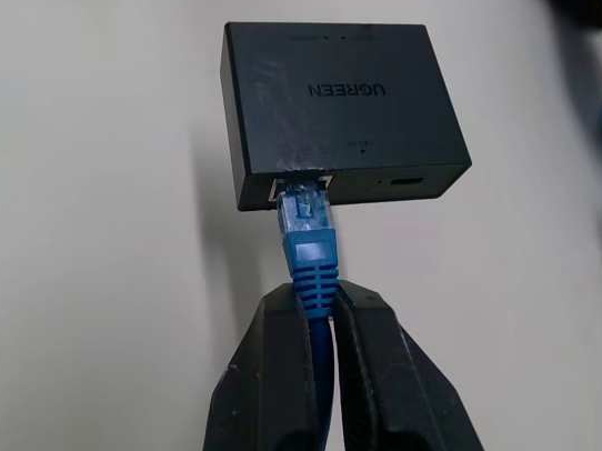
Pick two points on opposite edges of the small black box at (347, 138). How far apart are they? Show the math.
True size ≈ 4.6 cm
Endpoints: (339, 24), (352, 203)
Apparent size = √((352 - 339)² + (203 - 24)²) = 179 px
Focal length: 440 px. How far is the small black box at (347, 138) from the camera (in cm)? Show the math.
Distance = focal length · true size / apparent size = 440 · 4.6 / 179 = 11.3 cm
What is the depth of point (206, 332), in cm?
15.2
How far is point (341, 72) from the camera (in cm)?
10.7
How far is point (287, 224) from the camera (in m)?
0.098
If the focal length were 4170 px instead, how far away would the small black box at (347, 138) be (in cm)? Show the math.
Distance = focal length · true size / apparent size = 4170 · 4.6 / 179 = 107.2 cm
